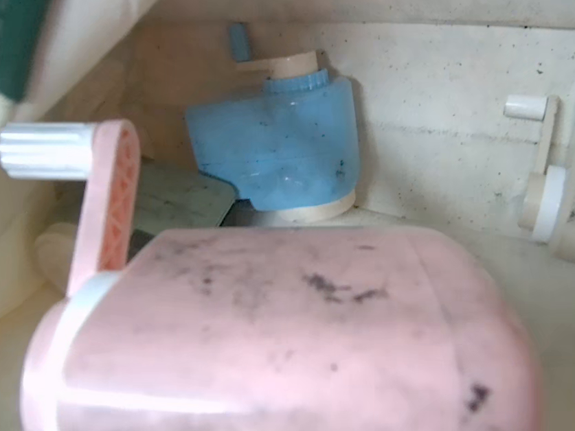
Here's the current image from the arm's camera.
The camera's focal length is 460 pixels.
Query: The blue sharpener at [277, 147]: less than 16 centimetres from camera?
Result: No.
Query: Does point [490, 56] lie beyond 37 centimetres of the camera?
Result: No.
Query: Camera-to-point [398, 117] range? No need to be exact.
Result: 25 centimetres from the camera.
